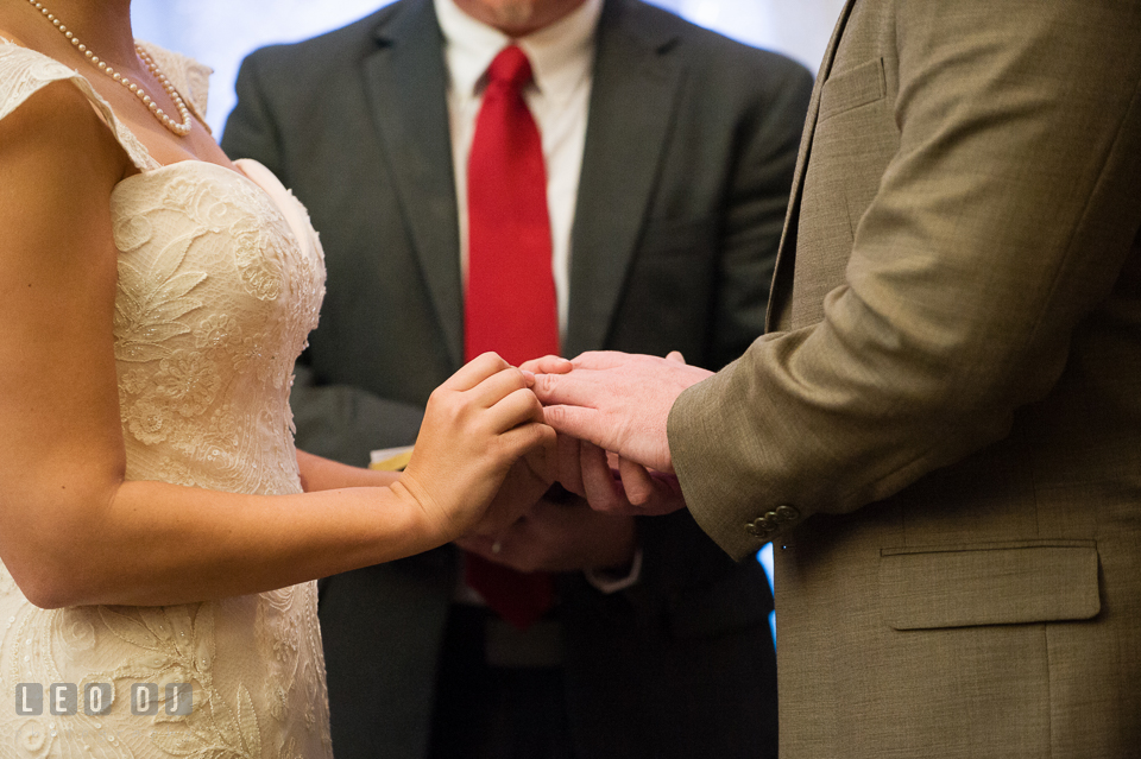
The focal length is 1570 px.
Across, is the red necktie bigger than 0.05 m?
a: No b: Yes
b

